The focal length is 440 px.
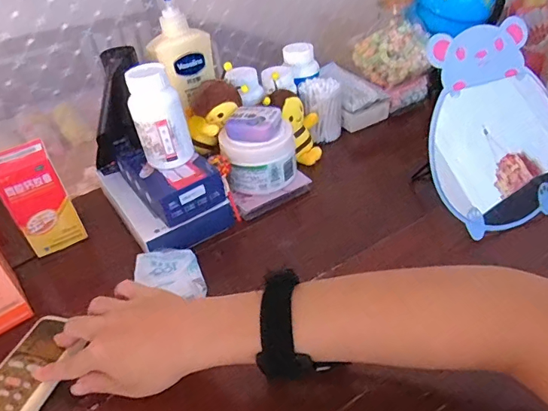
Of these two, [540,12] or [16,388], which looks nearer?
[16,388]

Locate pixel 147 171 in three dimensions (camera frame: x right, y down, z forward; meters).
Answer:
(-0.136, -0.037, 0.474)

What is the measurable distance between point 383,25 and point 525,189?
0.298m

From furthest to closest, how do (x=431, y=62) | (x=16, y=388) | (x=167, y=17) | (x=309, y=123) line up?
1. (x=309, y=123)
2. (x=167, y=17)
3. (x=431, y=62)
4. (x=16, y=388)

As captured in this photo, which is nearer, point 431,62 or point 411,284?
point 411,284

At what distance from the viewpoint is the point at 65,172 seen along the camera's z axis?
0.599 metres

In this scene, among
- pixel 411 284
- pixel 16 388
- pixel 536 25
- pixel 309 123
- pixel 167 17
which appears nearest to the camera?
pixel 411 284

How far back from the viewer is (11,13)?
51.5 centimetres

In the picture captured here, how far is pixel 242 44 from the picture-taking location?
2.311ft

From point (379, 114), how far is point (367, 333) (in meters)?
0.438

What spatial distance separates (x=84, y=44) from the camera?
57.5cm

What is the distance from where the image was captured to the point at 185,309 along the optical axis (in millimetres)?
297

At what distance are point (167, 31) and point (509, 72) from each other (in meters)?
0.368

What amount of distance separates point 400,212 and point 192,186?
0.243m

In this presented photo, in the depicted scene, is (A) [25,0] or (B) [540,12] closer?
(A) [25,0]

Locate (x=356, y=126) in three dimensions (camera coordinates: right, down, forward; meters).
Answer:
(0.121, -0.115, 0.643)

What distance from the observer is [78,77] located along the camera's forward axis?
0.585m

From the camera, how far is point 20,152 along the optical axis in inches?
18.09

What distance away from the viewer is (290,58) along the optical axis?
0.622 m

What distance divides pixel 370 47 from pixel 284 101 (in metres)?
0.189

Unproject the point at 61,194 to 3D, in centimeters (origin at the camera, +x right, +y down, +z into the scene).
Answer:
(-23.0, -1.2, 47.5)

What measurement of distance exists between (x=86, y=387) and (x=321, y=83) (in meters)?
0.451

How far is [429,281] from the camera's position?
0.279 metres
